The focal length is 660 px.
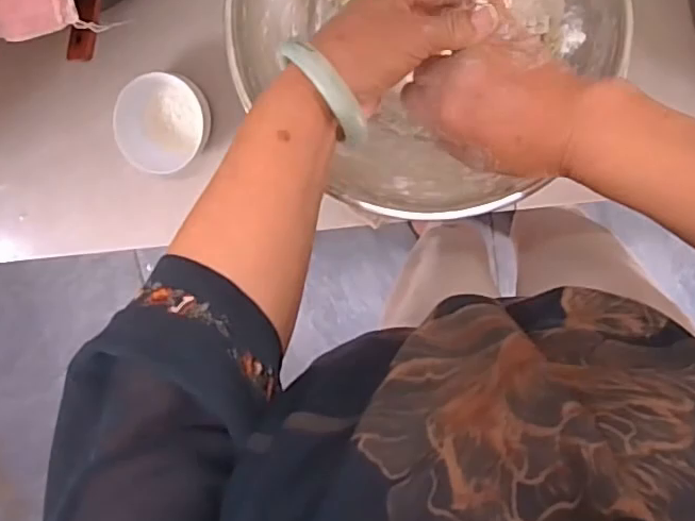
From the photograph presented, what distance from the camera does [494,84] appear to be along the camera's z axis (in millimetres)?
357

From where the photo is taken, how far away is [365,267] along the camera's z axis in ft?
4.273

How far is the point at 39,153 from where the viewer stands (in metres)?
0.636

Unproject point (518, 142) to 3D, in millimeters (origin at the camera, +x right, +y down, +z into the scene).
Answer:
(96, -66, 356)

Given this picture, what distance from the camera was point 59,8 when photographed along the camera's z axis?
0.428 metres

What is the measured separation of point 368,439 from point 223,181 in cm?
16.7

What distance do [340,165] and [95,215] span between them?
0.934 feet

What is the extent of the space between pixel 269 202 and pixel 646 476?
0.736 feet

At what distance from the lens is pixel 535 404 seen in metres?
0.241

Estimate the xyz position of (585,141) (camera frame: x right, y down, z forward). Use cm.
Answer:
(13.1, -6.4, 33.9)

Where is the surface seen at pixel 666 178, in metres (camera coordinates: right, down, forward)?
(0.165, -0.041, 0.310)

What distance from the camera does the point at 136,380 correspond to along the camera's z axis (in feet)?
0.989

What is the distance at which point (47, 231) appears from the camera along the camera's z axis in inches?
26.43

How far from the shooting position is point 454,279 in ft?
2.565

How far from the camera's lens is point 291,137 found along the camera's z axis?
0.348m
